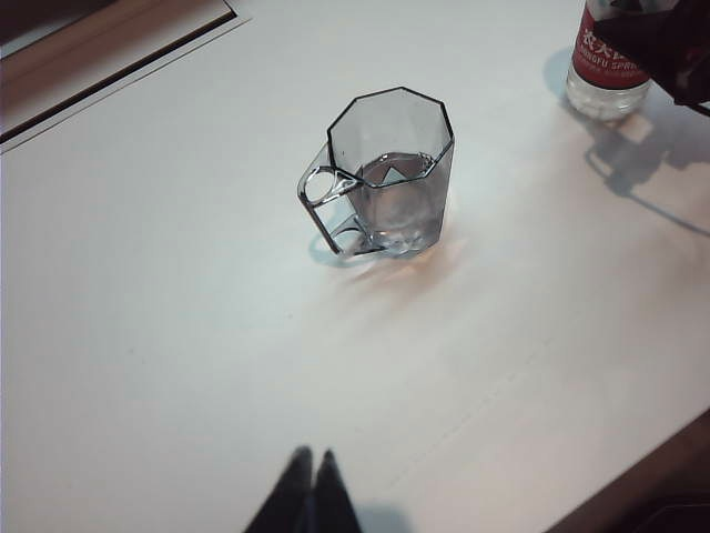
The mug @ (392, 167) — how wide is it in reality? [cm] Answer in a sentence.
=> Measured across, the mug @ (392, 167) comes to 8.9 cm.
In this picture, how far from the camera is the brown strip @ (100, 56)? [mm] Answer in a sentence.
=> The z-distance from the camera to the brown strip @ (100, 56) is 566 mm.
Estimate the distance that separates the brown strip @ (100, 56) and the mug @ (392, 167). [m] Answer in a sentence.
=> Measured point to point, the brown strip @ (100, 56) and the mug @ (392, 167) are 0.396 m apart.
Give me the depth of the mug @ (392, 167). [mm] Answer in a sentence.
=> From the viewpoint of this photo, the mug @ (392, 167) is 390 mm away.
